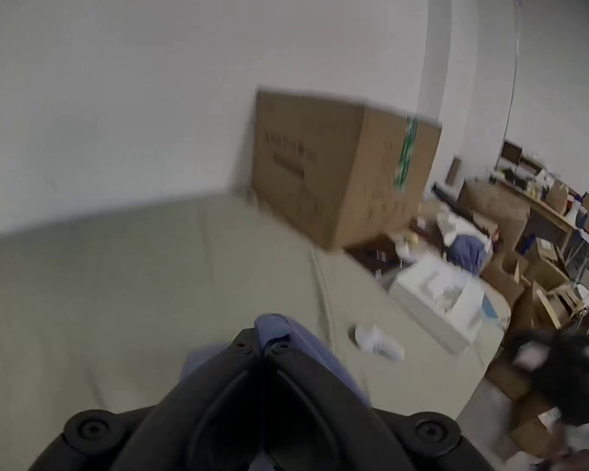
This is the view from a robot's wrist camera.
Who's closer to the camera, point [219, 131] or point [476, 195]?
point [219, 131]
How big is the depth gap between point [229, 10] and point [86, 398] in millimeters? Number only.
423
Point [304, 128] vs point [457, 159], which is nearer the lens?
point [304, 128]
